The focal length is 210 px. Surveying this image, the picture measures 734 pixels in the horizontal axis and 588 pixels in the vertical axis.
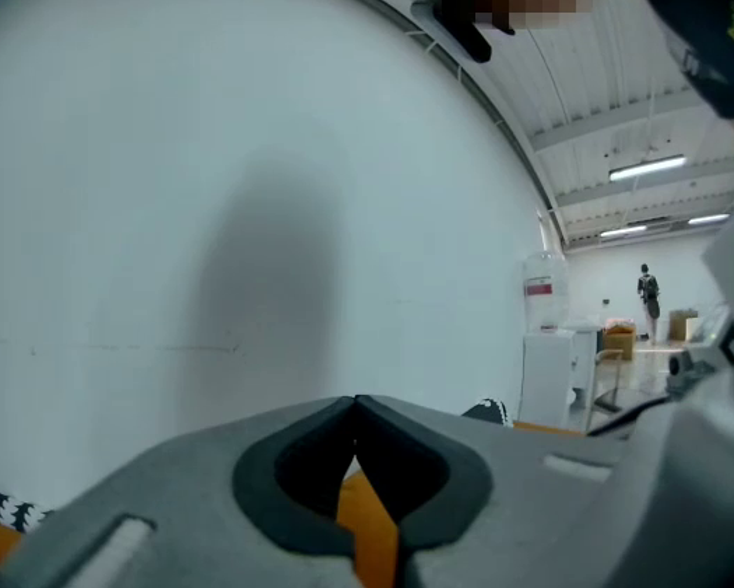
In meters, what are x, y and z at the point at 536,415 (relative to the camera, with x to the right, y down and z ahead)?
(1.004, 0.704, 0.954)

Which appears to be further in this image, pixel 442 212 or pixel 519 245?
pixel 519 245

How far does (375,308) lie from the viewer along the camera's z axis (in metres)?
0.420

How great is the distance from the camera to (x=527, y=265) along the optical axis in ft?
3.630

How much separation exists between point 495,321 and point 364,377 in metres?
0.671

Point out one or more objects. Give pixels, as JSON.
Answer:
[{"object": "white cabinet", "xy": [554, 375]}]

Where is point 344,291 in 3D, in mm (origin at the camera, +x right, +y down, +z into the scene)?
(-41, -4, 381)

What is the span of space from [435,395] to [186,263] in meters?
0.602

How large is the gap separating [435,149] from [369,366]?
2.463 ft

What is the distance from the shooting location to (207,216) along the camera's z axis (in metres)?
0.251

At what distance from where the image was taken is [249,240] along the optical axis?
287 mm

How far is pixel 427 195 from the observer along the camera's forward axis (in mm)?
578

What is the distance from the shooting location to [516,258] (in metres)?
1.097

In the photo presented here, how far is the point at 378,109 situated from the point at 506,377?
1.178m

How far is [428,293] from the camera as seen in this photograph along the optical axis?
528 mm

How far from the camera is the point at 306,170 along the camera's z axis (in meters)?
0.355

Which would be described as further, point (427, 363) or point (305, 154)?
point (427, 363)

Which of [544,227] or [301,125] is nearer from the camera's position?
[301,125]
